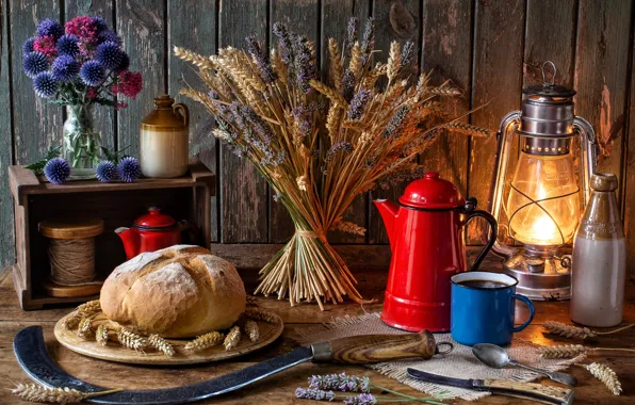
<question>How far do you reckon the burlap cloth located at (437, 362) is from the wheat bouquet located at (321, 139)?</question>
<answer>approximately 0.36 m</answer>
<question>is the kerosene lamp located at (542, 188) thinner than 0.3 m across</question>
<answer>yes</answer>
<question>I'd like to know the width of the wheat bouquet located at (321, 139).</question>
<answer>approximately 0.35 m</answer>
